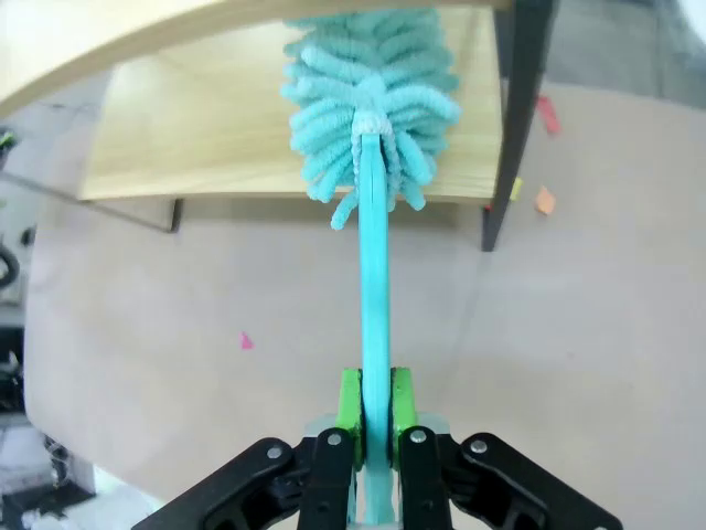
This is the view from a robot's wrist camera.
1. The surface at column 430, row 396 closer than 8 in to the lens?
no
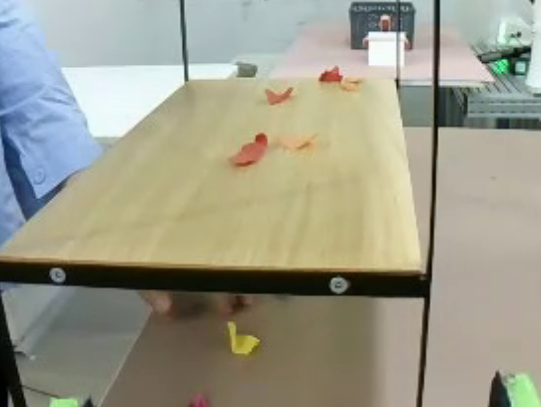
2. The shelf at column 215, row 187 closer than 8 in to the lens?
no
